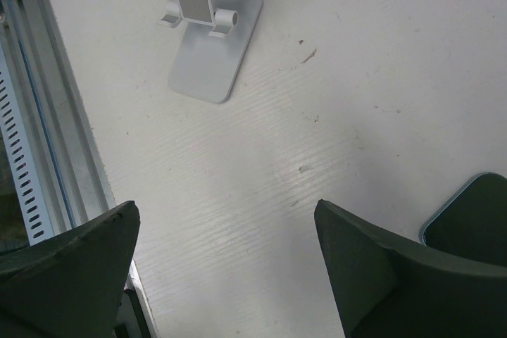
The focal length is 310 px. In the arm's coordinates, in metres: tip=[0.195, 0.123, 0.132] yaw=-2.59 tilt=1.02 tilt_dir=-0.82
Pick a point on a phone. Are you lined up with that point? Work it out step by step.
Phone: pixel (477, 229)
Spot straight below the gripper: (273, 206)
Error right in the image ≈ 0.149 m
Error up in the image ≈ -0.018 m
Image right, in the arm's axes = (cos(yaw), sin(yaw)) = (cos(-2.59), sin(-2.59)) = (-0.852, -0.524)
Image up, in the arm's axes = (-sin(yaw), cos(yaw)) = (0.524, -0.852)
Move = error right × image right + error up × image up = 0.149 × (-0.852, -0.524) + (-0.018) × (0.524, -0.852) = (-0.136, -0.063) m
Target = tip + move = (0.195, 0.123) + (-0.136, -0.063) = (0.059, 0.060) m
Length of the move = √((-0.136)² + (-0.063)²) = 0.150 m
Lined up (within 0.02 m)? 0.150 ≥ 0.02, so no
